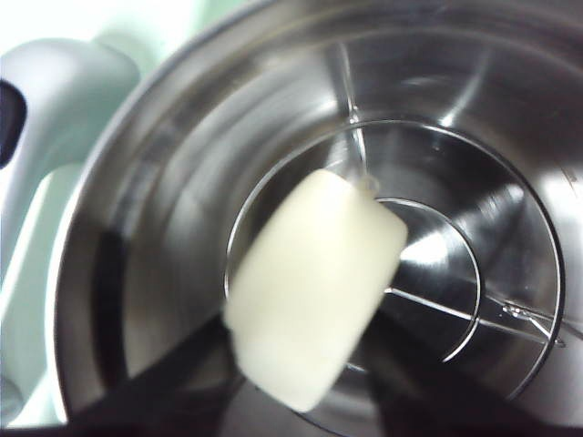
[INFO] the surface at (215,161) observed depth (inches): 4.4
[INFO] d(the smooth bun at (314,287), the surface at (261,309)) (inches): 0.6
[INFO] the surface at (21,327) to the surface at (351,141) straight line (inches): 5.1
[INFO] the smooth bun at (314,287) distance from viewpoint (inches): 3.9
